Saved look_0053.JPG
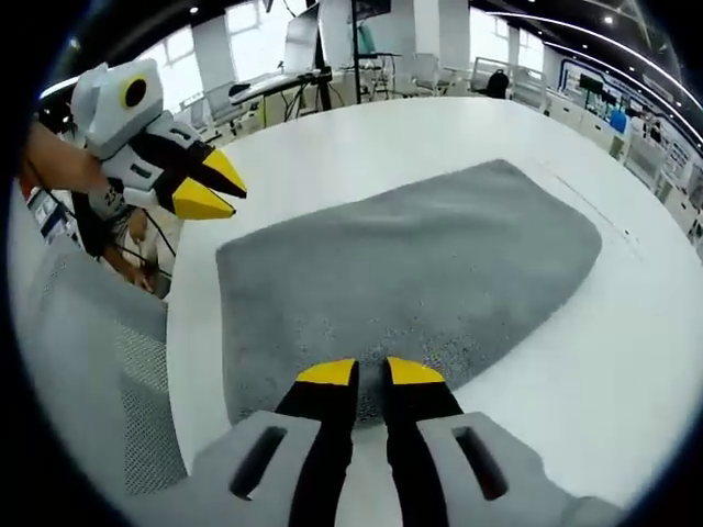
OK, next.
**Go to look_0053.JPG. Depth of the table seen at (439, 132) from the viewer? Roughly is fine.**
391 millimetres

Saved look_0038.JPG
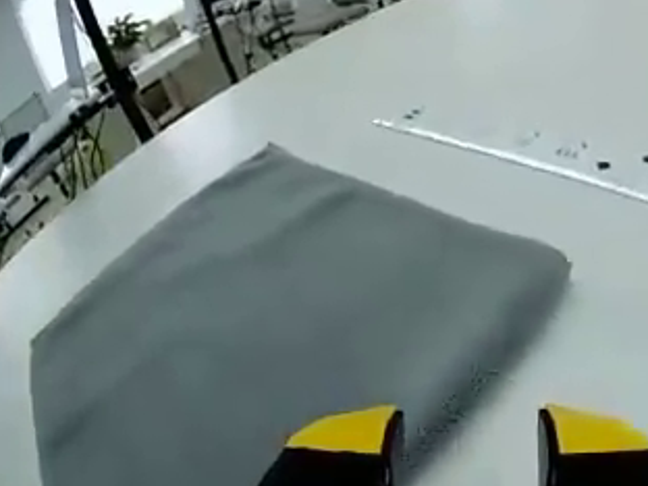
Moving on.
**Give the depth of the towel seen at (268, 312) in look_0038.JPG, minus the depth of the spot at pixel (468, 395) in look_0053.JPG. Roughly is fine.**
168 millimetres

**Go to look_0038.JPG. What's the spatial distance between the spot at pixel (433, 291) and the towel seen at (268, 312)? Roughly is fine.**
110 millimetres

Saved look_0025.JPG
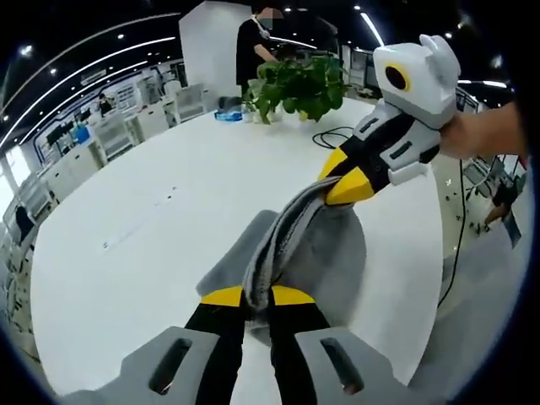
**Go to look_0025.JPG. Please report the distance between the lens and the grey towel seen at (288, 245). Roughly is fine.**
127 millimetres

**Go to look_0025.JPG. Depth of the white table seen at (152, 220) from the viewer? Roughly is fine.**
334 millimetres

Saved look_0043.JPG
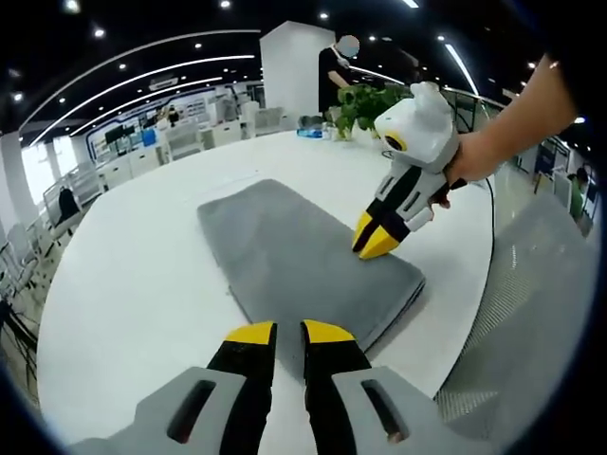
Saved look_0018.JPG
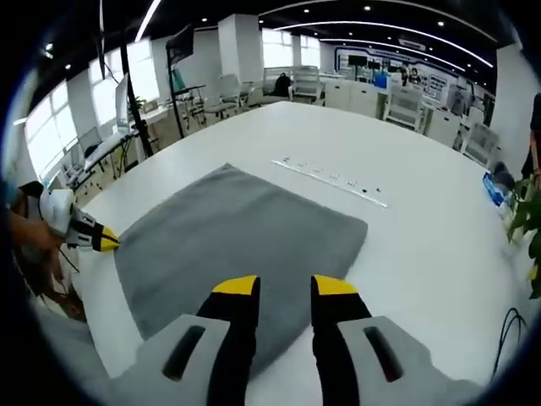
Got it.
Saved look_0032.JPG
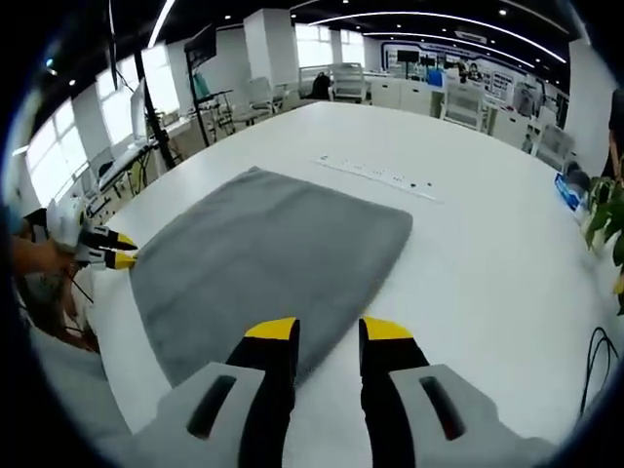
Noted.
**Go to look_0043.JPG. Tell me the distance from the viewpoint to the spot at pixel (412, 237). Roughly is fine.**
289 millimetres

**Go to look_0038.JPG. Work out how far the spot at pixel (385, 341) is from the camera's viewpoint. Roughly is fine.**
230 millimetres

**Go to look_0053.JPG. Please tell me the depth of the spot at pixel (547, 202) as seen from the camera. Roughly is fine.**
233 millimetres

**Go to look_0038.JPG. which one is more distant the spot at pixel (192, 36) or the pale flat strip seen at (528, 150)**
The spot at pixel (192, 36)

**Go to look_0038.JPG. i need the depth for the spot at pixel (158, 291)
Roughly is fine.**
362 millimetres

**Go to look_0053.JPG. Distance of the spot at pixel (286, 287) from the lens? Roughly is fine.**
180 millimetres

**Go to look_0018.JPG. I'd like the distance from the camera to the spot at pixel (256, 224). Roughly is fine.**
288 millimetres

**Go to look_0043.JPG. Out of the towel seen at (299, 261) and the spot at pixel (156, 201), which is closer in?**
The towel seen at (299, 261)

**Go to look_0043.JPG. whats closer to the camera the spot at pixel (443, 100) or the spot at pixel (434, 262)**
The spot at pixel (443, 100)

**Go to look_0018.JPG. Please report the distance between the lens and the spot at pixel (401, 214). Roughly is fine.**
277 millimetres

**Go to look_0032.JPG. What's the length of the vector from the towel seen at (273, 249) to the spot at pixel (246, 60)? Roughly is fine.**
5382 millimetres

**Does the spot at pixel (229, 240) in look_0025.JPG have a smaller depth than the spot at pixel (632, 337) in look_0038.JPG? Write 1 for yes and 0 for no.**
0

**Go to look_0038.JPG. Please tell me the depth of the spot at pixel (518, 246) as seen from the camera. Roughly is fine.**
233 millimetres

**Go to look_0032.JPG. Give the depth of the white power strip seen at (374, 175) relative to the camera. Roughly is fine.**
369 millimetres

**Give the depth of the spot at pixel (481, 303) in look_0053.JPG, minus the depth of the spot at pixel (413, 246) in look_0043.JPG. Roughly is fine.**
-113 millimetres

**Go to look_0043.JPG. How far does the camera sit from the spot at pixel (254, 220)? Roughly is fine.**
344 millimetres

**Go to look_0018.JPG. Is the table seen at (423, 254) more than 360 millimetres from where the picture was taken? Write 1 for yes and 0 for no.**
0

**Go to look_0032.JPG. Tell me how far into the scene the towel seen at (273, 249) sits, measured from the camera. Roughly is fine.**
264 millimetres

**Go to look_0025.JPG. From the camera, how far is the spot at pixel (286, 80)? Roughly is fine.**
487 millimetres

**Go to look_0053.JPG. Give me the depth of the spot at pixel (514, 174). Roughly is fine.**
280 millimetres

